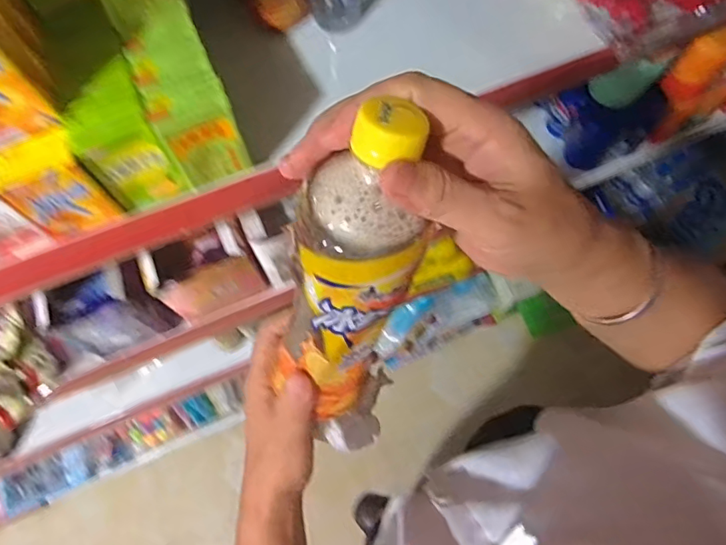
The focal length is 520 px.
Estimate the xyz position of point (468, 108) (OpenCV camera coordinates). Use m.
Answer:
(0.044, -0.069, 0.219)

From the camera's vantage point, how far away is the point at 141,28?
0.46 meters

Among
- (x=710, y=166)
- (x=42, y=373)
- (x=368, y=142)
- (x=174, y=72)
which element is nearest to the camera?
(x=368, y=142)

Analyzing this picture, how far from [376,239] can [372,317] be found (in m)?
0.05

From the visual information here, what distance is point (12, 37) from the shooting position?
0.40m

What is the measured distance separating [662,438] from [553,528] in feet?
0.31

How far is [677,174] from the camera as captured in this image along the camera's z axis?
1.39 meters

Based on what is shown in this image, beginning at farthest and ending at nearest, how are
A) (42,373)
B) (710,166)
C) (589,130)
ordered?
(710,166), (589,130), (42,373)

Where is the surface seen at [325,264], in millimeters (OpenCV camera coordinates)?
(-17, -4, 236)

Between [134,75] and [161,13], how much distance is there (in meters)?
0.06

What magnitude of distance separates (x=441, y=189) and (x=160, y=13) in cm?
38.0

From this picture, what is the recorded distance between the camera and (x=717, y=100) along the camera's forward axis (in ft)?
2.62

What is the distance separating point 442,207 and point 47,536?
1.44m

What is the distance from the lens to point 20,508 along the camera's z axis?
1192 mm

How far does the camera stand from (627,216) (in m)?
1.50

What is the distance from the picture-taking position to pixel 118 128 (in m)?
0.43

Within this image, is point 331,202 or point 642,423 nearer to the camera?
point 331,202

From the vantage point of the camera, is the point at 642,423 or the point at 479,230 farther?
the point at 642,423

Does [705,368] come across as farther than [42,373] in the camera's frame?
No

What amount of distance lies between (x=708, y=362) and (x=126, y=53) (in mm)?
499

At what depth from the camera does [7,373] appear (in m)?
0.68

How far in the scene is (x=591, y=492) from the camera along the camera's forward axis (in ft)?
0.91

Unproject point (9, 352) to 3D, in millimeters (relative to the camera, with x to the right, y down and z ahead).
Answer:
(-453, 103, 665)
